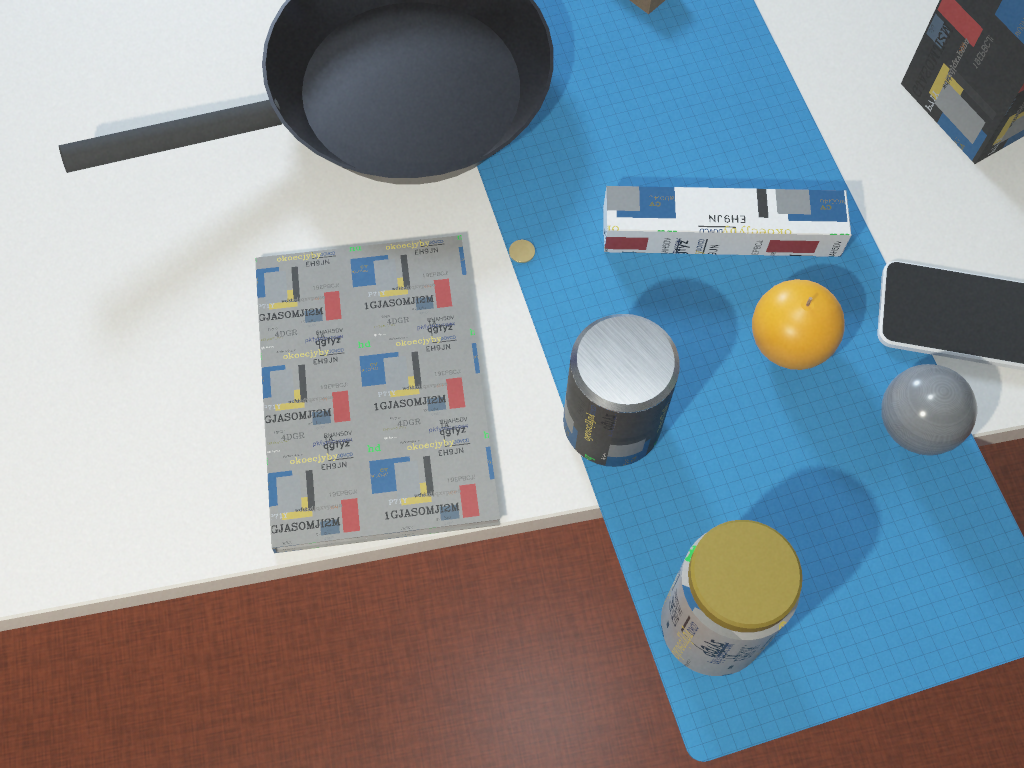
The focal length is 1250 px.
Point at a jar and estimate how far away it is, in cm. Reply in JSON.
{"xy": [731, 597], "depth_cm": 74.9}
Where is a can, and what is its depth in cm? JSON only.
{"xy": [619, 389], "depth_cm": 83.1}
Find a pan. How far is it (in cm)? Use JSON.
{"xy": [378, 88], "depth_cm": 106.2}
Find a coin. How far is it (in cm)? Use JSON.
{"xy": [522, 251], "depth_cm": 99.9}
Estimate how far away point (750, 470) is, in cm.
92.6
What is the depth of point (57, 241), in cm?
100.2
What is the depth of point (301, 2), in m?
1.058
